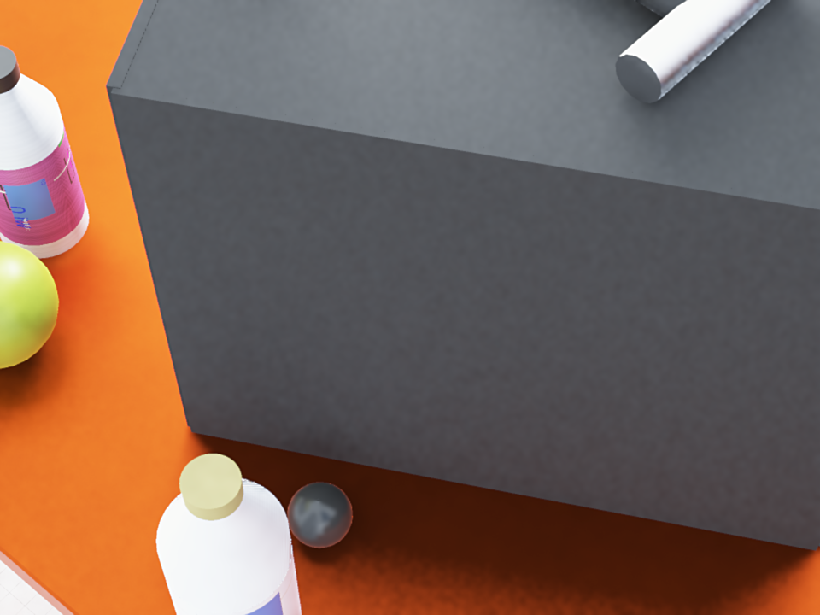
distance from camera to the point at [583, 190] in cm?
About 70.0 cm.
How far off is the bottle located at [226, 545] from whoever took this picture in cm?
About 75.4 cm.
Which is nearer to the camera, would you say: the point at [333, 44] or the point at [679, 491]?
The point at [333, 44].
Report the depth value at the ball located at [319, 514]. Answer in cm.
About 90.8 cm.
Would you say the point at [131, 204] lies more than 250 cm from where the camera is? (Y/N)
N.
Find the distance between the point at [412, 518] and the camera. Answer in cm.
About 94.9 cm.
